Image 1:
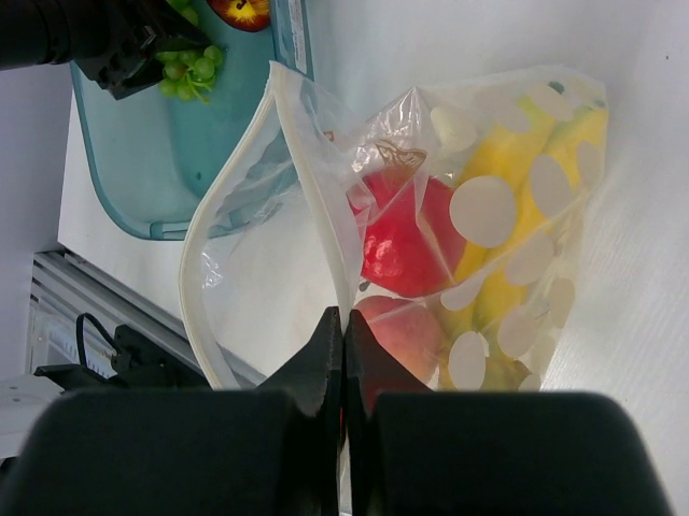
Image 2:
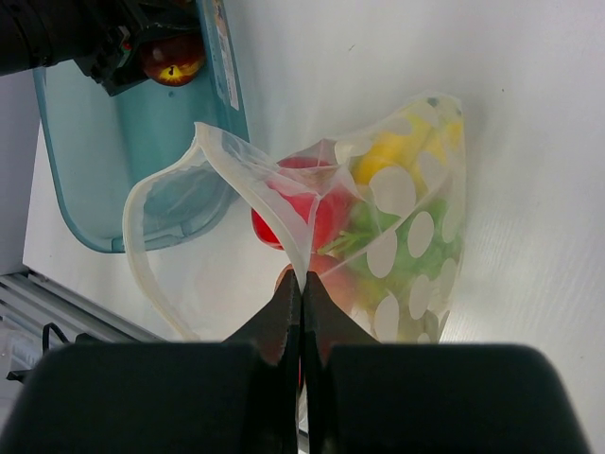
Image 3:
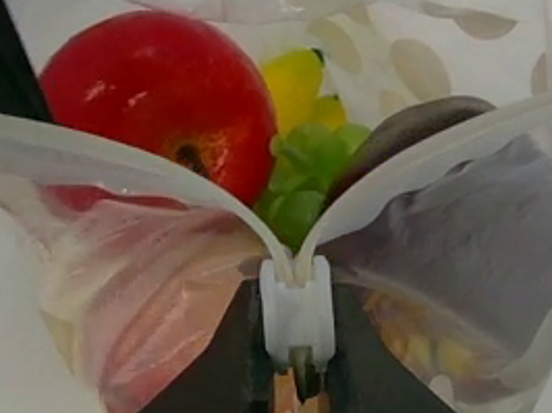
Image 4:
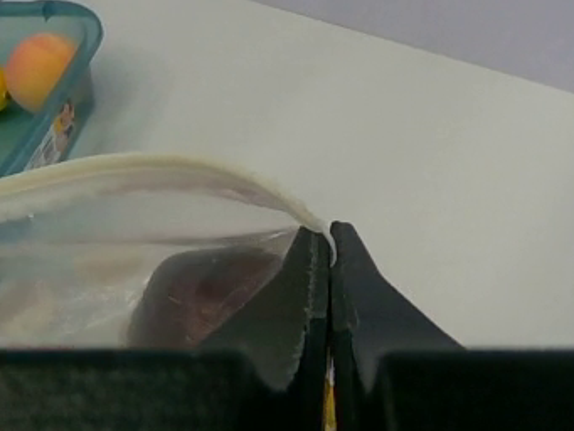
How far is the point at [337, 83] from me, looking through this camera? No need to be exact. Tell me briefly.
I'd say 65 centimeters.
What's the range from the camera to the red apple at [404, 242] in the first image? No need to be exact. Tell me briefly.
22 centimeters or so.
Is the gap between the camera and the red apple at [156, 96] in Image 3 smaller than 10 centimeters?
No
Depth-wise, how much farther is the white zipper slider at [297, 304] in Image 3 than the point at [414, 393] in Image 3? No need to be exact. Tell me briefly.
My estimate is 2 centimeters.
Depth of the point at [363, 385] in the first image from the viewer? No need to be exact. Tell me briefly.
About 8 centimeters from the camera.
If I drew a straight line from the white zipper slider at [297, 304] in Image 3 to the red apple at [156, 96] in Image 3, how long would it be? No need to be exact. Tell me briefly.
Straight line: 13 centimeters.
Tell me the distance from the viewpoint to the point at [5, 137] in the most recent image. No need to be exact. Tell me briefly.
63 centimeters or so.
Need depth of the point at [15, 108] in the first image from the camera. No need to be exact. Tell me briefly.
Around 54 centimeters.
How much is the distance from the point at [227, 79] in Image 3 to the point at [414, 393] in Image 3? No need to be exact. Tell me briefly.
That's roughly 17 centimeters.
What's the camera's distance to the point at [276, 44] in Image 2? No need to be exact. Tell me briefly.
Close to 40 centimeters.
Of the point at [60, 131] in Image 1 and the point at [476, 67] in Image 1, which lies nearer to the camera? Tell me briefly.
It's the point at [476, 67] in Image 1.
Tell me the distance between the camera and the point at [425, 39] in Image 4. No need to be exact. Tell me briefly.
Estimated at 66 centimeters.
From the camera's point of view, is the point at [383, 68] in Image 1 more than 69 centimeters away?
No
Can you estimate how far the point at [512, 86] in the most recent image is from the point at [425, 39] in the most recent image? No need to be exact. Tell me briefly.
Somewhere around 11 centimeters.
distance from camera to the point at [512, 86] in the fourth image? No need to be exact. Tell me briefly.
Close to 61 centimeters.
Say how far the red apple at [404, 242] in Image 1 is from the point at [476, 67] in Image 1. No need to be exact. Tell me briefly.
Roughly 19 centimeters in a straight line.
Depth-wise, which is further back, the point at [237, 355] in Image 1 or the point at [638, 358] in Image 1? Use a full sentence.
The point at [237, 355] in Image 1 is the more distant one.
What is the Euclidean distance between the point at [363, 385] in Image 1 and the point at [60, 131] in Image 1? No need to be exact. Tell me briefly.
That's roughly 69 centimeters.
